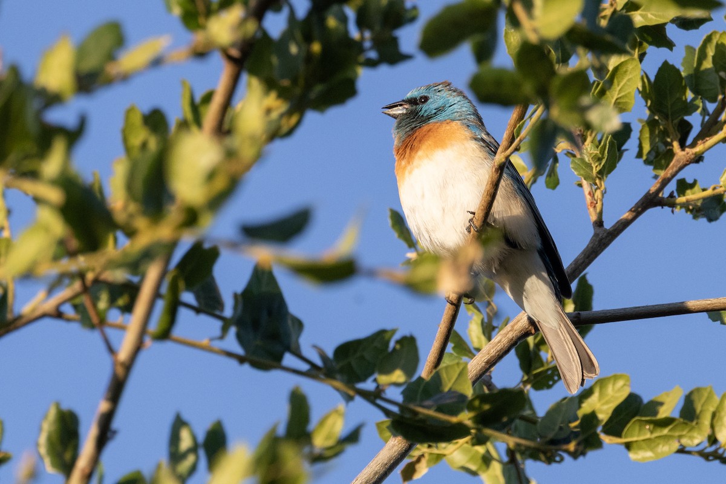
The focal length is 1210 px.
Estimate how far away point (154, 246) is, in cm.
22.4
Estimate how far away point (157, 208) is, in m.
0.226
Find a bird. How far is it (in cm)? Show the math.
Pixel: (515, 216)
Endpoints: (406, 97), (591, 377)
Apparent size = √((591 − 406)² + (377 − 97)²) = 336 px
Physical size ≈ 13.0 cm
Depth = focal length × physical size ÷ apparent size = 1210 × 13.0 ÷ 336 = 46.8 cm
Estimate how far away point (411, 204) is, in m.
0.472
